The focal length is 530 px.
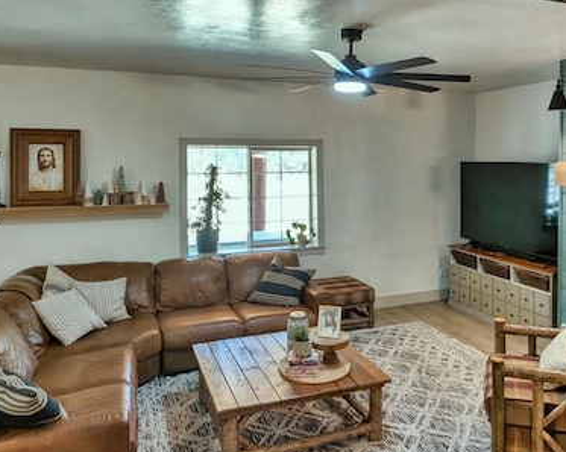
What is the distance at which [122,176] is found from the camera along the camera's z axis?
524 centimetres

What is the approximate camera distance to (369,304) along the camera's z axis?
211 inches

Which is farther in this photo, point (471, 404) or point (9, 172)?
point (9, 172)

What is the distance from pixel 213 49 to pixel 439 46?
172cm

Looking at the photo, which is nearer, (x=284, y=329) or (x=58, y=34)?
(x=58, y=34)

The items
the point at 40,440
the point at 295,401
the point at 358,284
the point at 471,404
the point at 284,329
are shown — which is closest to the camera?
the point at 40,440

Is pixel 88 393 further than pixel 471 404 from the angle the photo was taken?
No

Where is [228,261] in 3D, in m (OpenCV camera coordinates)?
(-0.52, 0.36, 5.28)

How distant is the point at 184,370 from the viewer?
4494 millimetres

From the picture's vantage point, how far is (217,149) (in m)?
5.68

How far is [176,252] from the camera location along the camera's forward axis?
553 cm

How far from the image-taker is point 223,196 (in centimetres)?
570

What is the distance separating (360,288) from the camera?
533cm

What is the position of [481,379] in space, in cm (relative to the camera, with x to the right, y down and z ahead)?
(159, 123, 404)

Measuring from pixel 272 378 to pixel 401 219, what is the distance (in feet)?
11.9

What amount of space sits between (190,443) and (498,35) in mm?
3406

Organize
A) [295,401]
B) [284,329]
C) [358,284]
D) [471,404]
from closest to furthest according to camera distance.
1. [295,401]
2. [471,404]
3. [284,329]
4. [358,284]

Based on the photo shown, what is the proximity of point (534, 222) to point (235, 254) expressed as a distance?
9.97ft

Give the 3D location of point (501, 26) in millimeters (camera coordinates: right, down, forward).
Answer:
(1427, -1297, 3354)

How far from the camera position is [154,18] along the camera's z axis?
3.33m

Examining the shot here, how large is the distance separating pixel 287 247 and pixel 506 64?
289cm

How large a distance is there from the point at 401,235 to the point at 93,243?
11.3ft

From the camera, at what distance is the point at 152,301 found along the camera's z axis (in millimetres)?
4941
